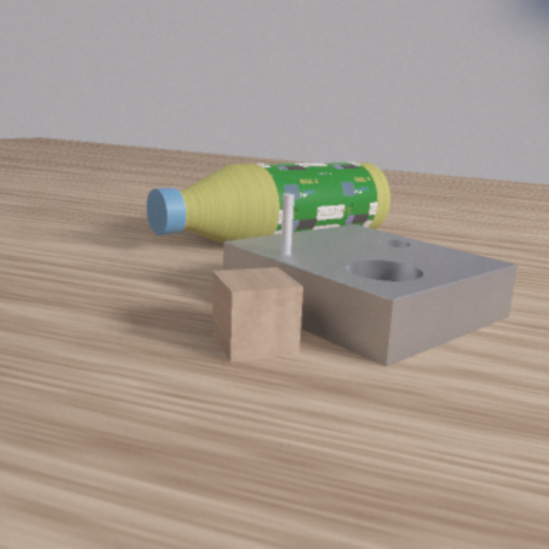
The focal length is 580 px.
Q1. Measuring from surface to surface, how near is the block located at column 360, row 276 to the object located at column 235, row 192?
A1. 5.2 cm.

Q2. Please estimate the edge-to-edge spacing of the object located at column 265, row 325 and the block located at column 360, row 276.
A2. 1.0 cm.

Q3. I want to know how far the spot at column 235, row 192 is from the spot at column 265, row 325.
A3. 17.1 cm.

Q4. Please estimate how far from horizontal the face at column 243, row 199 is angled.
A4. 71°.

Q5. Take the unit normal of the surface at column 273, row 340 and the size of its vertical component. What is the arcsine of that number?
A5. 0°.

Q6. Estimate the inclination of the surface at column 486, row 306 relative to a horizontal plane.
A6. 90°.

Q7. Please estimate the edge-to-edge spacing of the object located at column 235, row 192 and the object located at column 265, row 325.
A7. 12.7 cm.

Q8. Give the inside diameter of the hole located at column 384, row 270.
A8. 3.7 cm.

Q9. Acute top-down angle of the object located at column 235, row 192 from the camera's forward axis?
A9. 53°.

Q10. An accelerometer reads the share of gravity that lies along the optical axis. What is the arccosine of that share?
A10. 74°.

